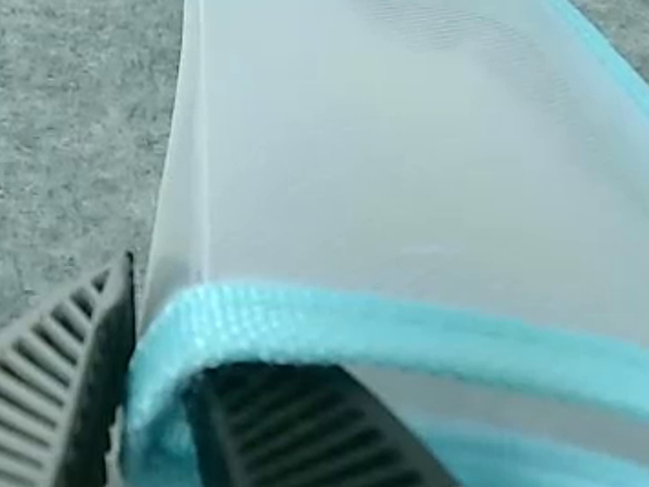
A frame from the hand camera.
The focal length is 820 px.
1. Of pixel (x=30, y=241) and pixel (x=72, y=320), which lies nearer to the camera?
pixel (x=72, y=320)
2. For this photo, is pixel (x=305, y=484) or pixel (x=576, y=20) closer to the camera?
pixel (x=305, y=484)
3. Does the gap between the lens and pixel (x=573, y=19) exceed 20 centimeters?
yes
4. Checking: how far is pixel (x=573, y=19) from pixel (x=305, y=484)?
24.3 centimeters
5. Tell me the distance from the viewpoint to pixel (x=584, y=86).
26.0 centimeters
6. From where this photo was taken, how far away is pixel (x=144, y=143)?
24.1 centimeters
